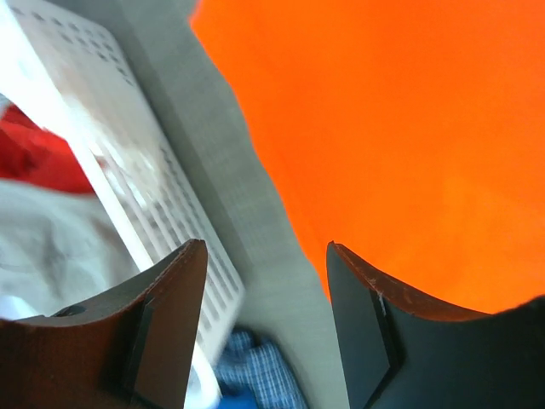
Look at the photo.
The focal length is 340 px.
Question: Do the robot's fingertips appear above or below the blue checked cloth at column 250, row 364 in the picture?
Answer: above

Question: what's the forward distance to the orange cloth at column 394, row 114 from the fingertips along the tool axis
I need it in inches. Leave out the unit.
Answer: 3.7

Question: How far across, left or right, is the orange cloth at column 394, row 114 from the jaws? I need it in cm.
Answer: right 8.0

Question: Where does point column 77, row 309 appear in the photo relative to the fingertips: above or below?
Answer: below

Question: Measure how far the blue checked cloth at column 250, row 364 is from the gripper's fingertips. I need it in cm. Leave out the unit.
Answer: 20.5

